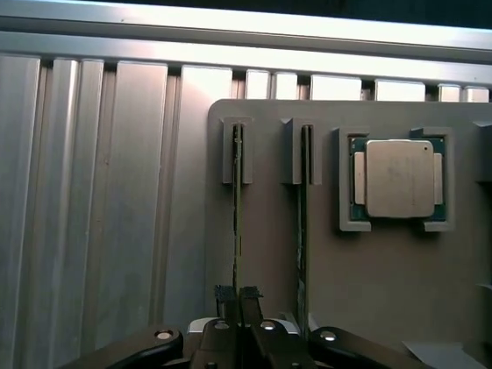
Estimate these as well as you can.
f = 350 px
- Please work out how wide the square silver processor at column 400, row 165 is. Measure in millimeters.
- 38 mm
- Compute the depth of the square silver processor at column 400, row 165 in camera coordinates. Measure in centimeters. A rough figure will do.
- 19 cm
